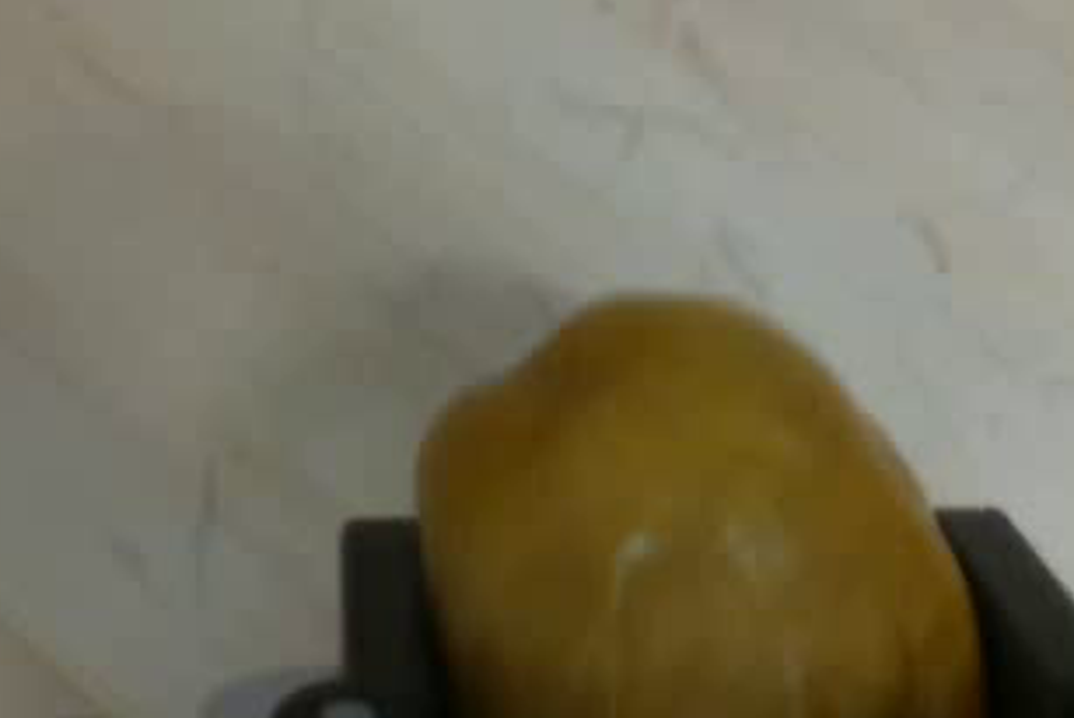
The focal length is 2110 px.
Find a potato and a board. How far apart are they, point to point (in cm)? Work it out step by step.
Potato: at (704, 614), depth ≈ 15.6 cm
Board: at (271, 176), depth ≈ 22.0 cm
Difference in the image plane ≈ 5.1 cm
Depth difference = 22.0 - 15.6 = 6.4 cm
Distance = √(difference in the image plane² + depth difference²) = √(5.1² + 6.4²) = 8.2 cm
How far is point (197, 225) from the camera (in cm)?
21.9
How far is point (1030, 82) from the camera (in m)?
0.221
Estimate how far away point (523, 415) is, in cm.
17.4
